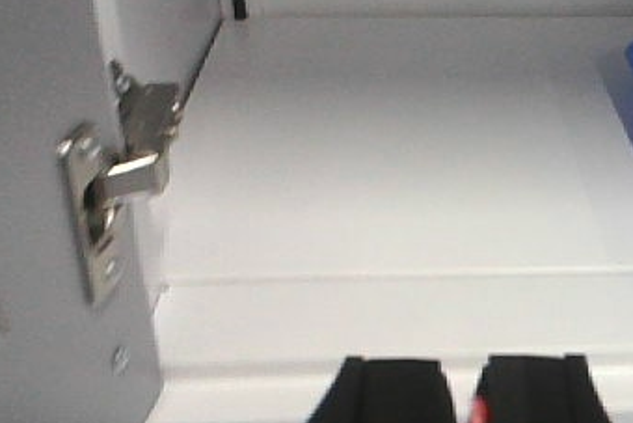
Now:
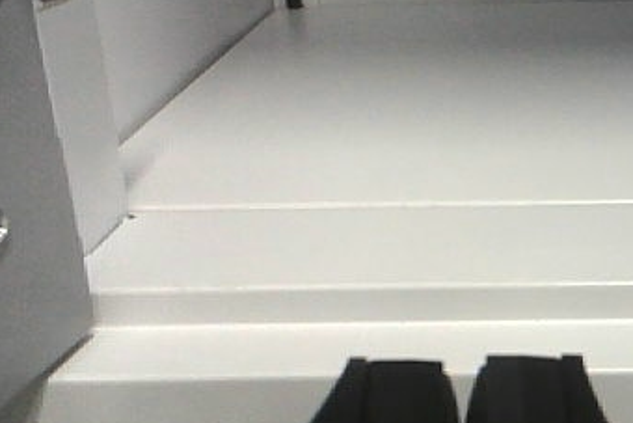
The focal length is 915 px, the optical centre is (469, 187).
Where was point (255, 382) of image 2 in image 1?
out of view
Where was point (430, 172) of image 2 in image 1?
[362, 240]
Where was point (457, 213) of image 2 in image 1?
[381, 283]
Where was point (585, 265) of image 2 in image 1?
[462, 332]
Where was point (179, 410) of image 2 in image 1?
out of view
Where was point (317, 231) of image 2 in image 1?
[291, 302]
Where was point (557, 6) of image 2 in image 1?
[457, 22]
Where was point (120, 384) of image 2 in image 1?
out of view
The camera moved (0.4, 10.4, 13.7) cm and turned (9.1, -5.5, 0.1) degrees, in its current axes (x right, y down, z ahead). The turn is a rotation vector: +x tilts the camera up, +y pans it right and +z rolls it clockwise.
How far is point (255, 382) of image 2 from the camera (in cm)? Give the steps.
Match in image 1: out of view, so can't triangulate
Depth by eye ≈ 20.6 cm
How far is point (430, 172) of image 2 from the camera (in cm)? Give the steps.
Match in image 1: (362, 240)
Lens distortion: small
Without the rotation = (362, 240) rotated by (-9.1, 5.5, -0.1) degrees = (449, 388)
Parallax in y = 388 − 172 = 216 px
Pixels from centre = 388 − 187 = 201 px
Depth = (focal length × move down − pixels from centre × move ahead) / parallax = (915 × 10.4 − 201 × 13.7) / 216 = (9516 − 2753.7) / 216 = 6762.3 / 216 = 31.3 cm
